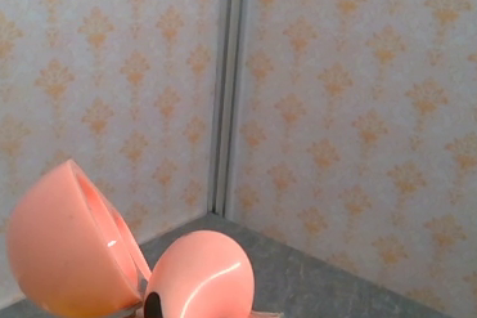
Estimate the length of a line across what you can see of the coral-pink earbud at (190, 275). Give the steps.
Real size ≈ 1.6 cm
Opposite edges: (152, 275), (252, 275)
Size in the image = 252 - 152 = 100 px
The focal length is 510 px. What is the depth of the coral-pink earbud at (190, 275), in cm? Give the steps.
Depth = focal length * real size / size in the image = 510 * 1.6 / 100 = 8.2 cm
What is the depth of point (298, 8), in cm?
79.5
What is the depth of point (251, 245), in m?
0.858
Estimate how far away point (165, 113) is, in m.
0.839
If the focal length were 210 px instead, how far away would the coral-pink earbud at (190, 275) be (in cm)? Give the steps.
Depth = focal length * real size / size in the image = 210 * 1.6 / 100 = 3.4 cm
